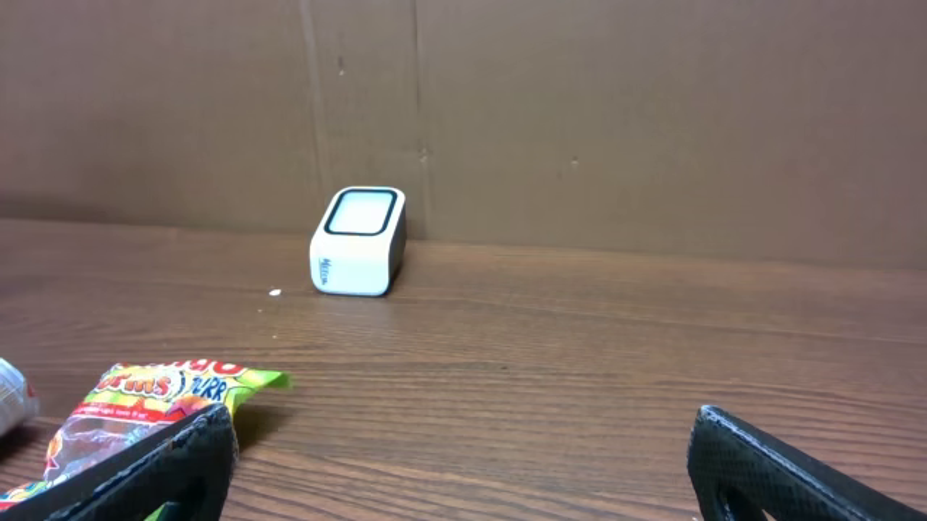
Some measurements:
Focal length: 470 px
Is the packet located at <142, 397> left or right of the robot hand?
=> Left, as far as I can tell.
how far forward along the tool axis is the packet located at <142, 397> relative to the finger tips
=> Something like 17.0 cm.
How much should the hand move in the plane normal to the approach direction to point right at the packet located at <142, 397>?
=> It's 21.2 cm left and 14.1 cm down in the gripper's frame.
